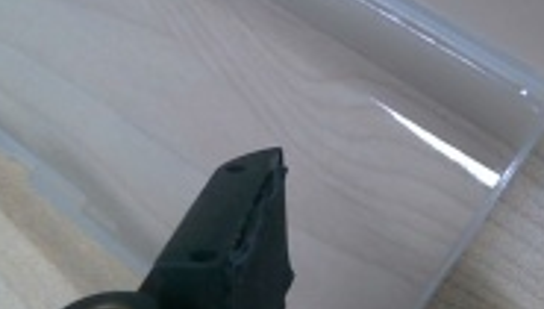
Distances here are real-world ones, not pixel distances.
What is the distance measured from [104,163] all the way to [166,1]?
0.045m

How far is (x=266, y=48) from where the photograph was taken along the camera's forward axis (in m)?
0.156

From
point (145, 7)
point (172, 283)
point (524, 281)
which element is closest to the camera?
point (172, 283)

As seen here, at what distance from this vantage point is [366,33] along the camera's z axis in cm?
15.3

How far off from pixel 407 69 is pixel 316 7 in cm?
2.9

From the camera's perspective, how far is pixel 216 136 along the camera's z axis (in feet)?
0.487

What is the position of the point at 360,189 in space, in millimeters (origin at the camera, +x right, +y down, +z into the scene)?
(19, 8, 138)

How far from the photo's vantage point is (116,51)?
0.162 m

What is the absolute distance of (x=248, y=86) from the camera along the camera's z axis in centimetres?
15.2

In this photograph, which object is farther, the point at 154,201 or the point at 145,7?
the point at 145,7

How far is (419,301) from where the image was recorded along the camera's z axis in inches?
4.96

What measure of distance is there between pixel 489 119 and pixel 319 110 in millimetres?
39

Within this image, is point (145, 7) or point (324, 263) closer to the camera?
point (324, 263)

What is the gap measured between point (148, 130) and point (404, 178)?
59 millimetres

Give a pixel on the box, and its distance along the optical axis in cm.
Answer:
(492, 180), 13.3 cm

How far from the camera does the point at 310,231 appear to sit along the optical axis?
13.6 cm

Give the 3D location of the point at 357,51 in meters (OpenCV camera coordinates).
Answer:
(0.021, -0.025, 0.152)

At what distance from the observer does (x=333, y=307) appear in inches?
5.06
